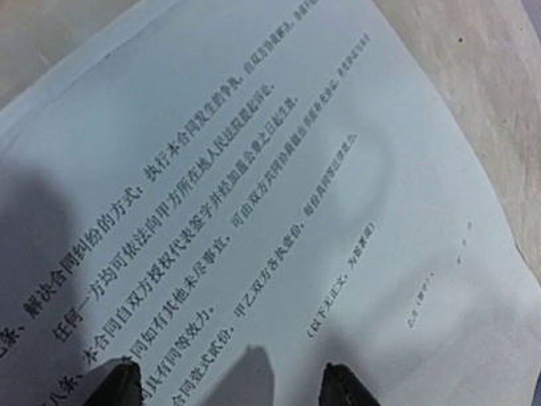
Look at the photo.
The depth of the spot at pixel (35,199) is 89 mm.
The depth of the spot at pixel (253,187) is 129 mm.
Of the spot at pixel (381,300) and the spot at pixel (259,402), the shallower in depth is the spot at pixel (259,402).
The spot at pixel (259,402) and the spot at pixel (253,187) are 62 mm apart.
